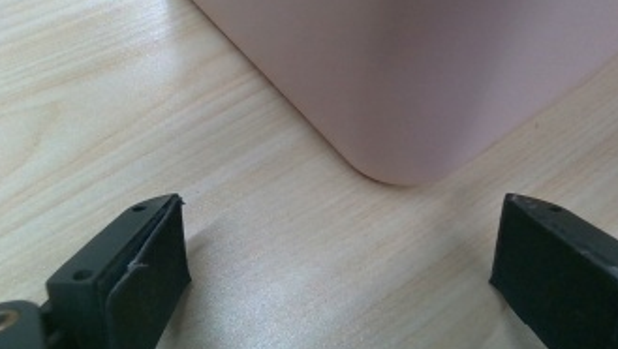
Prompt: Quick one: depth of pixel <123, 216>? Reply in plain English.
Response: Close to 0.079 m.

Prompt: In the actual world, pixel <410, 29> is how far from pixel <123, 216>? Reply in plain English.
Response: ~0.064 m

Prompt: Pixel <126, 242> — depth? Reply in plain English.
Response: Roughly 0.069 m.

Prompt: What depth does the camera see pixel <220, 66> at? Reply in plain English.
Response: About 0.140 m.

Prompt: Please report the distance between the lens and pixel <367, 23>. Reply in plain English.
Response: Depth: 0.070 m.

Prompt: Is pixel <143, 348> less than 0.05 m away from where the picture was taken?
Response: No.

